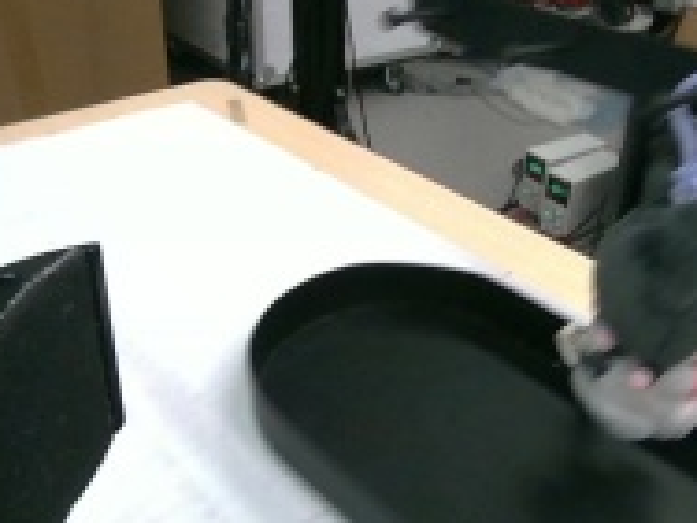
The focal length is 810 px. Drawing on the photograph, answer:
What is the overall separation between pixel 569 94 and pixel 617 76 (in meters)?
2.524

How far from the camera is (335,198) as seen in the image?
59.8cm

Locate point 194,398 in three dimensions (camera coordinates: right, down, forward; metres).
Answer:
(-0.076, 0.068, 0.413)

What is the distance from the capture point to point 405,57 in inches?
110.75

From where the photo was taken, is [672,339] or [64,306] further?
[672,339]

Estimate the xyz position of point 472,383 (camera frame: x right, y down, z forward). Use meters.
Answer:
(0.065, 0.063, 0.417)

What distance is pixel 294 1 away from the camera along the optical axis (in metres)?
1.574

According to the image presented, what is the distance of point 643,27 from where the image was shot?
2956mm

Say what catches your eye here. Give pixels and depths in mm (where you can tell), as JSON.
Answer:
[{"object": "plush", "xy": [658, 298], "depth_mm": 286}, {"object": "tray", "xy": [405, 502]}]

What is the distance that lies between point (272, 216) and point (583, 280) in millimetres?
219

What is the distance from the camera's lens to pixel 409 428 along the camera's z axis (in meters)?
0.393

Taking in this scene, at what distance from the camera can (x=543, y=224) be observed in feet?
6.152

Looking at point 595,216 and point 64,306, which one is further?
point 595,216

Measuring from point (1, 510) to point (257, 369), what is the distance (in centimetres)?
34.1

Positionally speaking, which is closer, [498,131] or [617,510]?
[617,510]

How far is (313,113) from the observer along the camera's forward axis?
5.445 ft

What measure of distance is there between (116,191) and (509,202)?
59.19 inches

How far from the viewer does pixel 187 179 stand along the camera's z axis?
62.7 centimetres
